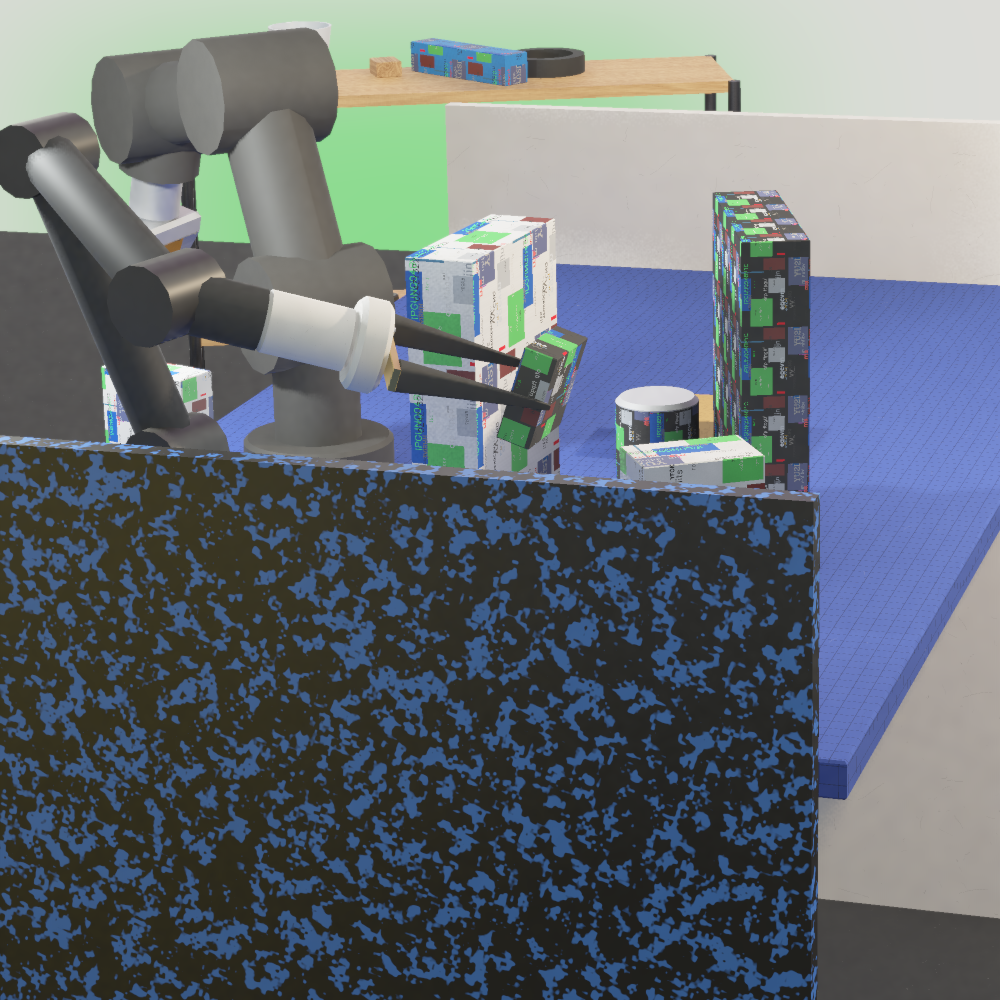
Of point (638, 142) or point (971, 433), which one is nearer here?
point (971, 433)

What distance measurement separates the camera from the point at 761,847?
212.6cm

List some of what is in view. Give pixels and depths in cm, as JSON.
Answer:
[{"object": "box", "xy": [543, 384], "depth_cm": 231.7}]

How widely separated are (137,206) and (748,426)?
2.882 ft

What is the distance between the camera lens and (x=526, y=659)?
2.141 m

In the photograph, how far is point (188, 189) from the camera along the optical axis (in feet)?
13.483

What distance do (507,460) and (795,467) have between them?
24.0 centimetres

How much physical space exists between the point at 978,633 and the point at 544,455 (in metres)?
1.210

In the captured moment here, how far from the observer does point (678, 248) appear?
376.0 centimetres

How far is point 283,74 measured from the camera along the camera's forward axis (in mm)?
2935

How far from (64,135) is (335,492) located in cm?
54.6

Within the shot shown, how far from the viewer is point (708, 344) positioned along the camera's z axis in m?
3.421

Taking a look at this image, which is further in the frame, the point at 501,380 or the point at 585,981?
the point at 501,380

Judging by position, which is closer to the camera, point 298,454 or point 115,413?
point 115,413

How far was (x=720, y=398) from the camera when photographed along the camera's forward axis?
108.89 inches

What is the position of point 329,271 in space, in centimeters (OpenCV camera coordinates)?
(-15.7, -21.0, 291.1)

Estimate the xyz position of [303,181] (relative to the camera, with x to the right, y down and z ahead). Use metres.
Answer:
(-0.182, -0.295, 2.932)

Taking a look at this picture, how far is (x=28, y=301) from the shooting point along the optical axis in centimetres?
714.3
